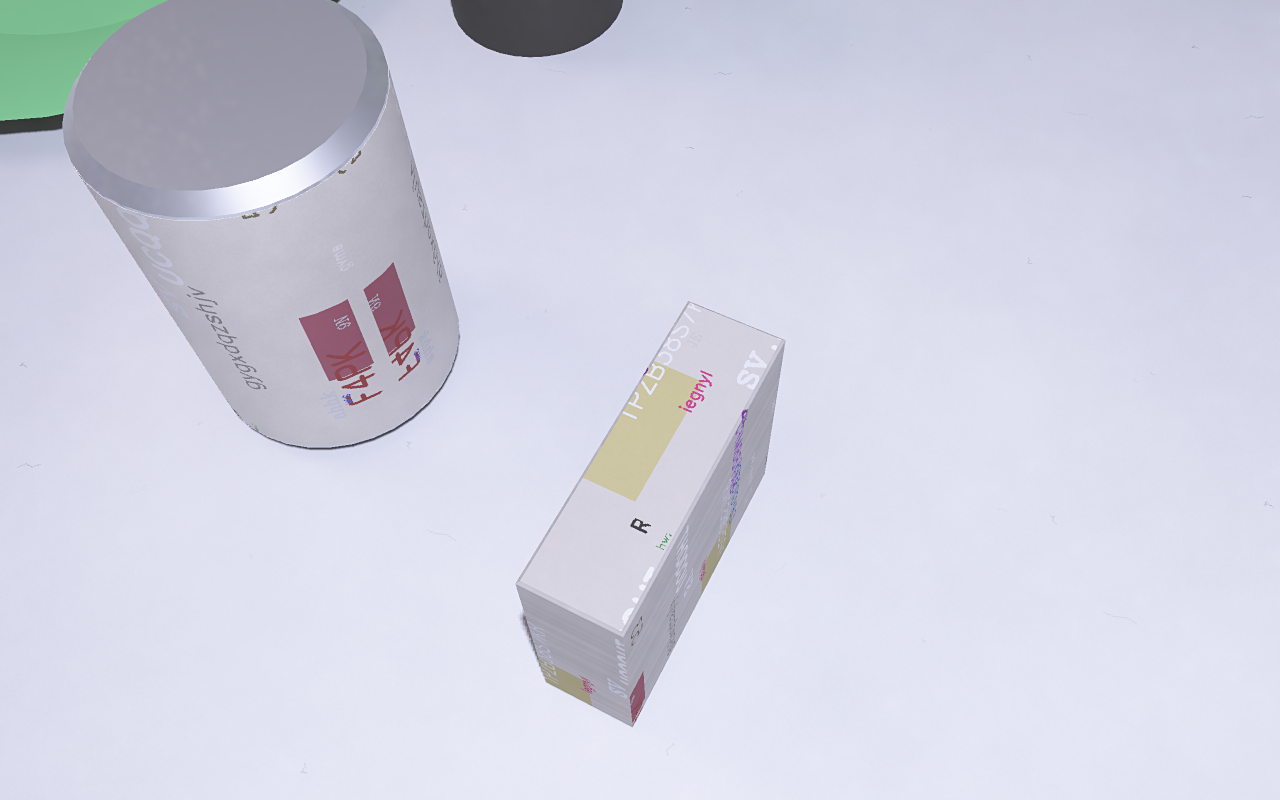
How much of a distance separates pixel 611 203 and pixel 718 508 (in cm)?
14.2

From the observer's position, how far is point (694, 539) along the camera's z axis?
260mm

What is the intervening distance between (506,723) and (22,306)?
212 millimetres

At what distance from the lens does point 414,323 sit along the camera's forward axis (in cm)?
30.6

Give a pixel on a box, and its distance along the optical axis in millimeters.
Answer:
(653, 513), 242 millimeters

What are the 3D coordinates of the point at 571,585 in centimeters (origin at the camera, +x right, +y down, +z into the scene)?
(-1.4, 3.8, 23.4)

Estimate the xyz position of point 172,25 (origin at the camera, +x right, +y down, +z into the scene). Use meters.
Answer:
(-0.110, -0.088, 0.266)

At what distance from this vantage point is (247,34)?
0.264 m

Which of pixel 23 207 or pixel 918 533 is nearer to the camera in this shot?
pixel 918 533

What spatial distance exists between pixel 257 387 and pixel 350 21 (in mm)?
99

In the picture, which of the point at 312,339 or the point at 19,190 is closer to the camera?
the point at 312,339

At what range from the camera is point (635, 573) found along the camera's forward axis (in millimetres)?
235

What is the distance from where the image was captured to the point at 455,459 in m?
0.329

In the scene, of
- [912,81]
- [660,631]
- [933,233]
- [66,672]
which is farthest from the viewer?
[912,81]

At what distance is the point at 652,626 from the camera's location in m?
0.255

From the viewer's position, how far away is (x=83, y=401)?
0.342 meters

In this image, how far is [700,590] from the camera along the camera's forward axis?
0.300 m

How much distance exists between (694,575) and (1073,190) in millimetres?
198
